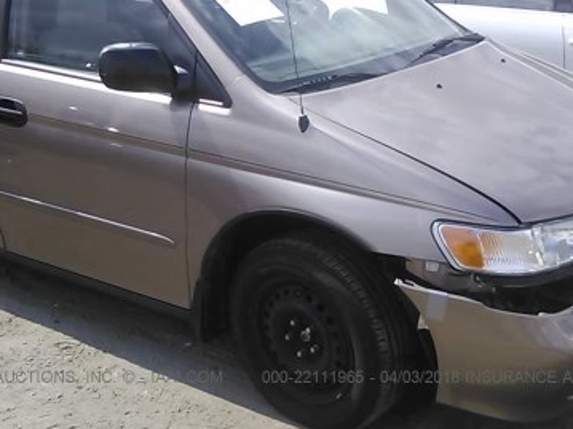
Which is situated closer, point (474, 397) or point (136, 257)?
point (474, 397)

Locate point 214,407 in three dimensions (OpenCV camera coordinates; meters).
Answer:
(-0.28, 0.76, 3.57)

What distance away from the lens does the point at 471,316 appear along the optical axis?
2.84 meters

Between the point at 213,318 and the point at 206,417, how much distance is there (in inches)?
15.0

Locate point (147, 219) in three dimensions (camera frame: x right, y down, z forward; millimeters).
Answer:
(-545, 19, 3528)

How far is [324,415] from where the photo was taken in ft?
10.8

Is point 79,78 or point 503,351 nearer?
point 503,351

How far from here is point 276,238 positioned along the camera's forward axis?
323 cm

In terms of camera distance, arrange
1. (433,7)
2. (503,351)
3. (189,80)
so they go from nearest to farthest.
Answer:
(503,351)
(189,80)
(433,7)

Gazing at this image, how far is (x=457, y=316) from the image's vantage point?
286cm

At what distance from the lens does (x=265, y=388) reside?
3.46 m

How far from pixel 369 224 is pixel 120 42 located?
1338mm

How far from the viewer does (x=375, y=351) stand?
9.97ft

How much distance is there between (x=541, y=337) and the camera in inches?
111

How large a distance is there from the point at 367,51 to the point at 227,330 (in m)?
1.28

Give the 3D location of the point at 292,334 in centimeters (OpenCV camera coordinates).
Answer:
(2, 43, 329)

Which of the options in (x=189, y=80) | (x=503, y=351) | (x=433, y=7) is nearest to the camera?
(x=503, y=351)

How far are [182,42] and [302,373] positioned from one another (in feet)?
4.32

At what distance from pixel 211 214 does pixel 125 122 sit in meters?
0.54

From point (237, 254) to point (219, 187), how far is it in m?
0.31

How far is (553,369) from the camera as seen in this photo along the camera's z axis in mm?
2839

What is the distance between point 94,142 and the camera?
11.8 feet
